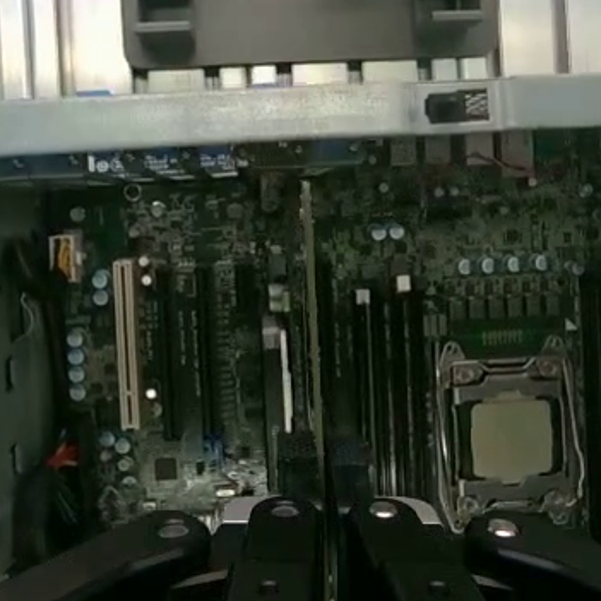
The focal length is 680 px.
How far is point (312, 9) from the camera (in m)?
0.371
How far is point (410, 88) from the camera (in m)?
0.209
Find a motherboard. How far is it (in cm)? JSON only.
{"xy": [372, 297], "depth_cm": 35.5}
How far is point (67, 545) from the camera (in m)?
0.311
